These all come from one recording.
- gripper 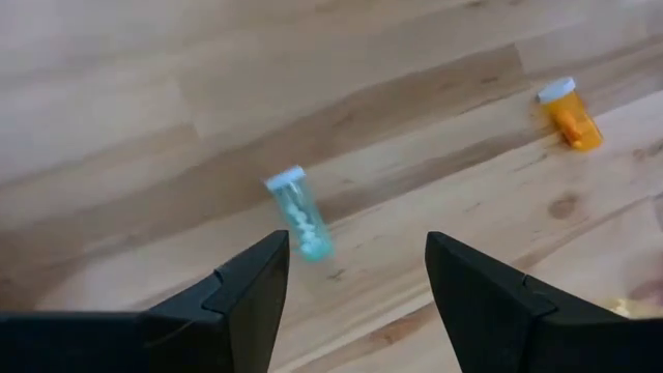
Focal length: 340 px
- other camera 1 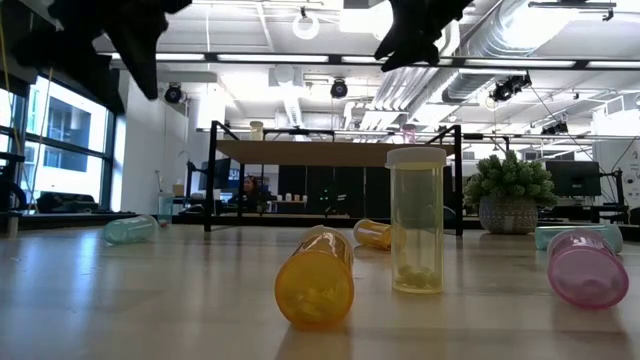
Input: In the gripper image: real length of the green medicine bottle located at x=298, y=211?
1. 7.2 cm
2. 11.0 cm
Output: 1. 7.2 cm
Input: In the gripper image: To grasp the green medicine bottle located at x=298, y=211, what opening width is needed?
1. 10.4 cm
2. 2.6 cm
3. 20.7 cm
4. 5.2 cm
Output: 2. 2.6 cm
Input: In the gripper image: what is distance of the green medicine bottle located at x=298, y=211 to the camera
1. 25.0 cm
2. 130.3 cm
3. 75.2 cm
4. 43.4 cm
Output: 1. 25.0 cm
